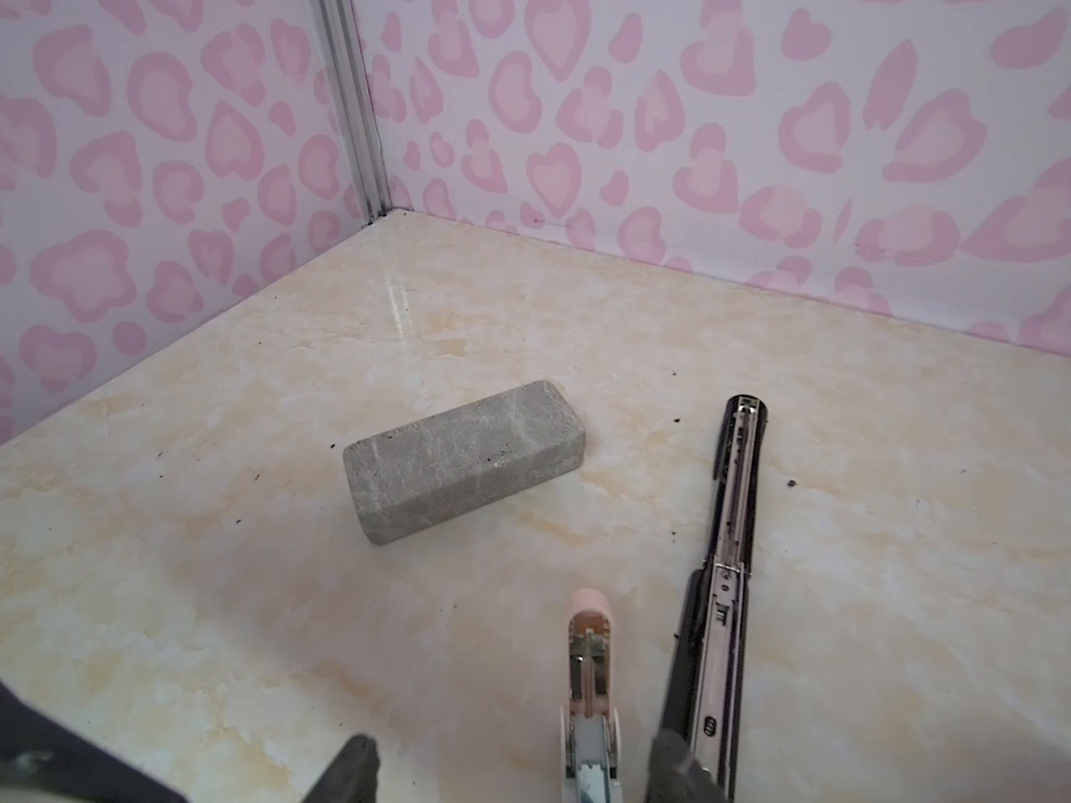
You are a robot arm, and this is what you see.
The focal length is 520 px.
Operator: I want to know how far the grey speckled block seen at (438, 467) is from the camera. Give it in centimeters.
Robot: It's about 34.2 centimeters away.
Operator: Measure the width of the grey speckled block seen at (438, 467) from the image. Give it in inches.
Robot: Something like 2.7 inches.
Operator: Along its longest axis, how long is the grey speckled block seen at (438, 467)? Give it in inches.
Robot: Probably 6.2 inches.
